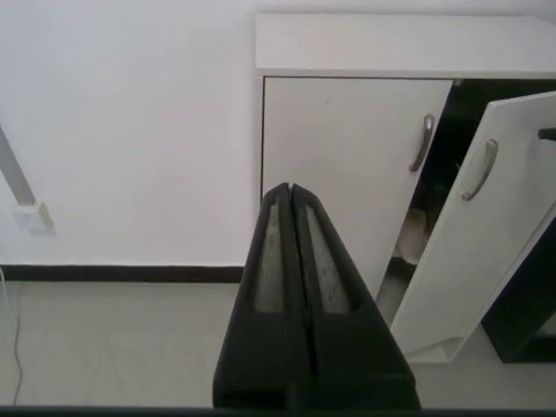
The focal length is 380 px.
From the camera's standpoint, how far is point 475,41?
56.6cm

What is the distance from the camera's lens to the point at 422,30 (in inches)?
23.43

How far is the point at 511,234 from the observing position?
2.161 feet

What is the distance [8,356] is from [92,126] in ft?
2.14

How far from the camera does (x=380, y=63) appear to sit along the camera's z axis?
1.554 ft

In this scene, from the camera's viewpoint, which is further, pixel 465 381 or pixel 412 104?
pixel 465 381

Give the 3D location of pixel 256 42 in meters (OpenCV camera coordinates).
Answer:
(-0.029, -0.224, 0.510)

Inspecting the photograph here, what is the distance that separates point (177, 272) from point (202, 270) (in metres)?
0.07

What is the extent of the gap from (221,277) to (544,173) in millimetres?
821

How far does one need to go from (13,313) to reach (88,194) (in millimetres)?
453

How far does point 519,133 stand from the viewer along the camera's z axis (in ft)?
1.62

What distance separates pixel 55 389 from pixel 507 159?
105.1 centimetres

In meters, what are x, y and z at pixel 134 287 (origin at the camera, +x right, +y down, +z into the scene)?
(-0.425, 0.235, 1.102)

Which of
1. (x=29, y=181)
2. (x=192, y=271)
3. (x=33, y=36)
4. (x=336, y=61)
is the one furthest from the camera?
(x=192, y=271)

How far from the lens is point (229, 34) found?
681mm

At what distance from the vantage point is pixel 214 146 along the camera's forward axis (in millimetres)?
832

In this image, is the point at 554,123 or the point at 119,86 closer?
the point at 554,123

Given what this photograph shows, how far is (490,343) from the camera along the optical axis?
3.400 feet

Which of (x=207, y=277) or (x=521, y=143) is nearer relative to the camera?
(x=521, y=143)

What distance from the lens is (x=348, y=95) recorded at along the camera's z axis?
1.559 feet

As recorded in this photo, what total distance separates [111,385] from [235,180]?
0.58 m

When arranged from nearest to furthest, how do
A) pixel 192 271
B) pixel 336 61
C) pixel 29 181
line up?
pixel 336 61 < pixel 29 181 < pixel 192 271

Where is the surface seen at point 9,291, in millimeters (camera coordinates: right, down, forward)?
(-792, 244, 1071)
